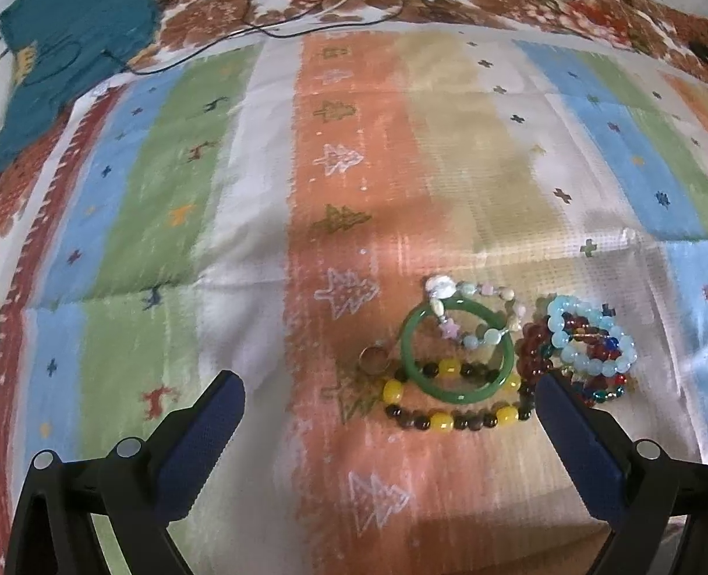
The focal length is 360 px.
- the spot at (336,549) observed depth (metres): 0.162
- measured depth of the spot at (292,67) (metres): 0.374
- camera-nearest of the spot at (360,186) and the spot at (554,105): spot at (360,186)
- depth at the spot at (252,107) (metres): 0.342
